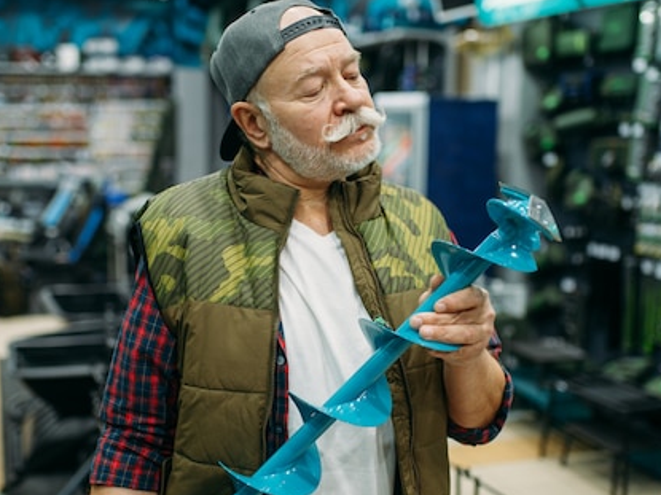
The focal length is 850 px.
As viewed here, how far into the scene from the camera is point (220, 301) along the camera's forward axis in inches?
48.8

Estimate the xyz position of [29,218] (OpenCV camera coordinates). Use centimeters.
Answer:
(-491, -47, 1372)

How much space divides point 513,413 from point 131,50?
12101 millimetres

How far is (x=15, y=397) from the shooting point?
4.78m

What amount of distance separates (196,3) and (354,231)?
11.5 metres

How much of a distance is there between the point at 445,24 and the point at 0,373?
4273 millimetres

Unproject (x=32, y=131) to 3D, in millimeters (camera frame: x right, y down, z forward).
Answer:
(-5459, -2131, 15465)

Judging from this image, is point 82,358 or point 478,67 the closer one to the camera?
point 82,358

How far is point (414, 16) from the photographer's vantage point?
22.4 ft

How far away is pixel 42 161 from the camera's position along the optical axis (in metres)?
15.6

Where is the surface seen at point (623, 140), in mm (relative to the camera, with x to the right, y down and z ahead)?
(1781, -648, 5266)

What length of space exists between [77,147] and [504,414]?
50.5ft

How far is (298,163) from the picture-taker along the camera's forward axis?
4.24 ft

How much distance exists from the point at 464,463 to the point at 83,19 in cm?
1307

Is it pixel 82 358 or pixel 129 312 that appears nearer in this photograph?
pixel 129 312

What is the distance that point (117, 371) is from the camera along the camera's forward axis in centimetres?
130

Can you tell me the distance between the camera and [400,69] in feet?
22.8

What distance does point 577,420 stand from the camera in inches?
184

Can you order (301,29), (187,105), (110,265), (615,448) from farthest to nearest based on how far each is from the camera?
(187,105) > (110,265) > (615,448) > (301,29)

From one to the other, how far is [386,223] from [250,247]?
0.76 ft

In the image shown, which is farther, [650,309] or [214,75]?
[650,309]

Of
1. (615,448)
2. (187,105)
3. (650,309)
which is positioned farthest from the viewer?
(187,105)

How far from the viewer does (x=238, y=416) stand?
1.20m
